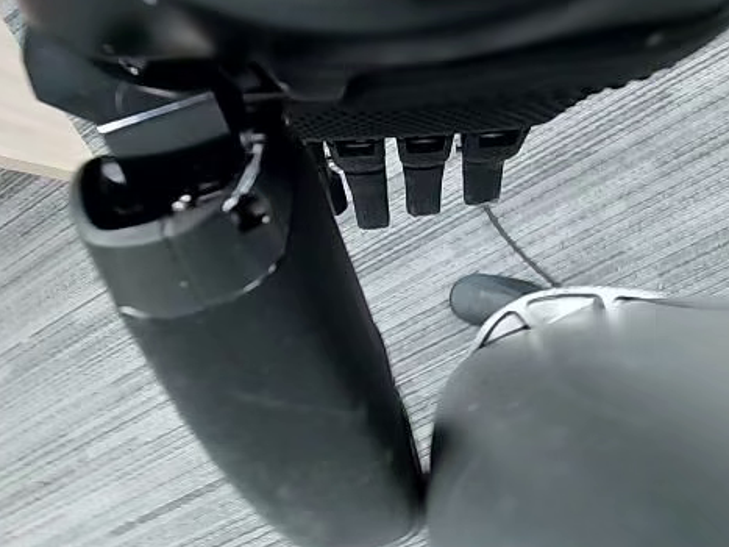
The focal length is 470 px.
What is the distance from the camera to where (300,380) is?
2.86 inches

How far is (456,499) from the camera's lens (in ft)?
0.317

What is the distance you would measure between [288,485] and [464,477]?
0.038m

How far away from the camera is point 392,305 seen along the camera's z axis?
59.8cm

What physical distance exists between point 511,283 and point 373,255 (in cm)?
17.1

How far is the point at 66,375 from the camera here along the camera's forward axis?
2.390ft

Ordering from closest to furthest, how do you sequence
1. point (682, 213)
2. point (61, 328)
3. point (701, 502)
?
point (701, 502) < point (682, 213) < point (61, 328)

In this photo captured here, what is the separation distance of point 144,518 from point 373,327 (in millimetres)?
778

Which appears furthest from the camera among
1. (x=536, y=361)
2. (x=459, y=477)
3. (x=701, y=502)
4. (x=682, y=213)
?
(x=682, y=213)

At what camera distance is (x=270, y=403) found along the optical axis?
0.073 meters

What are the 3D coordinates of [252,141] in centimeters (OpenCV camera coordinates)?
(-1.5, -1.7, 6.1)

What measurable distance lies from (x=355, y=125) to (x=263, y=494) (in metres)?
0.067

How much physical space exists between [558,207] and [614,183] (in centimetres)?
6.4

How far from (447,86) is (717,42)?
2.011 ft

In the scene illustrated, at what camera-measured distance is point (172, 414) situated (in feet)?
2.245

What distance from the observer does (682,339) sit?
11.1 centimetres

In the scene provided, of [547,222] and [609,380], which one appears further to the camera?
[547,222]

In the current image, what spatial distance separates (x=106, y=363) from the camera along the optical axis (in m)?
0.708

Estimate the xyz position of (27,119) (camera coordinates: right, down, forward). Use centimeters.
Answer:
(-42.9, -19.6, 59.1)

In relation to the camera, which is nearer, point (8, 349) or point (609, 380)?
point (609, 380)

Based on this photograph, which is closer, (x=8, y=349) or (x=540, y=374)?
(x=540, y=374)

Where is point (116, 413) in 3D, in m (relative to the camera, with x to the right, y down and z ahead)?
(-0.368, 0.205, 0.709)

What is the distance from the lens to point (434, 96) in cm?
6.5
